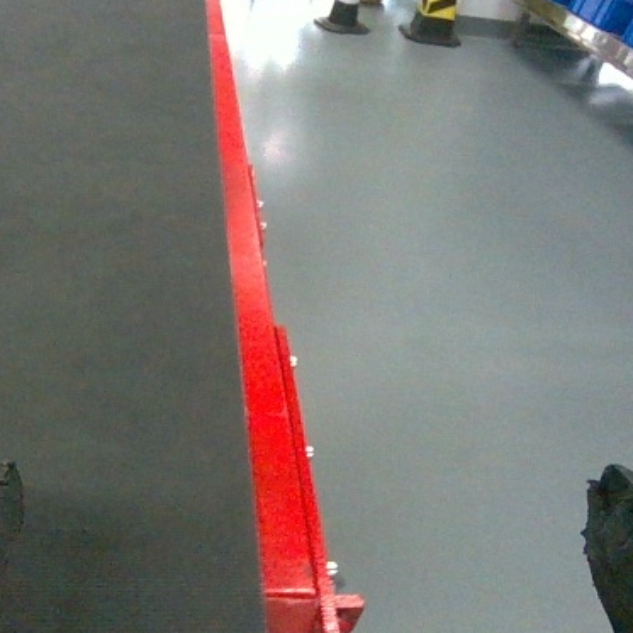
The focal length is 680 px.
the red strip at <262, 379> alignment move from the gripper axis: 0.1in to the right; 8.5in down.
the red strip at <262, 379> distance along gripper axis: 12.6in.
